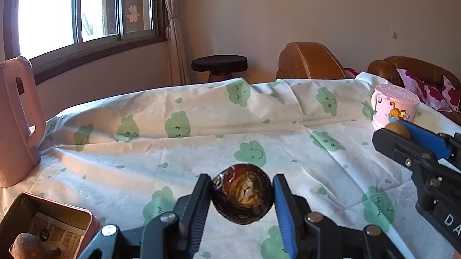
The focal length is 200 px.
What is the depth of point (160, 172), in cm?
24.2
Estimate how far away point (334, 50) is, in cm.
215.2
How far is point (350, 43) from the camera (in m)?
2.074
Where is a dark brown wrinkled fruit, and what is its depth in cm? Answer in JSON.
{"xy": [242, 196], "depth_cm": 10.2}
